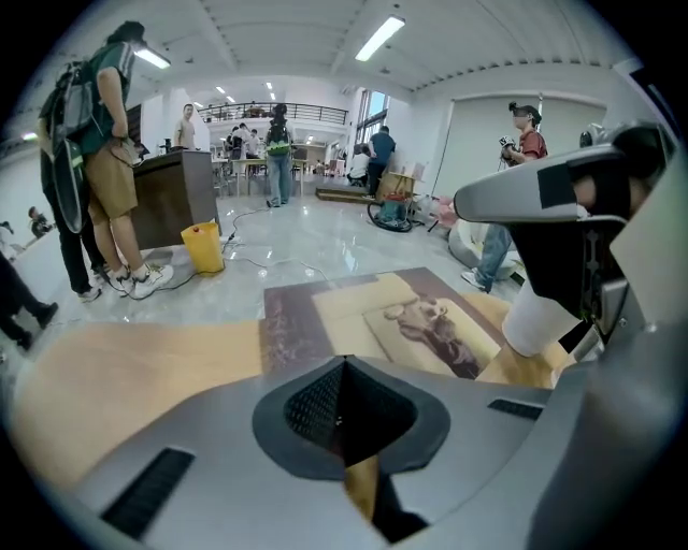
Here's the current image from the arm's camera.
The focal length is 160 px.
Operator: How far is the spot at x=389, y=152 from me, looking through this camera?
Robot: The spot at x=389, y=152 sits about 2.846m away.
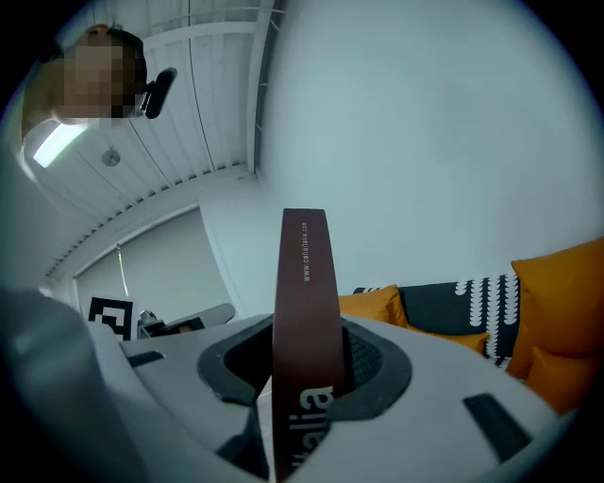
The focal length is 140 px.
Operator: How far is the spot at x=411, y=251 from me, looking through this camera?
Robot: The spot at x=411, y=251 sits about 0.611m away.
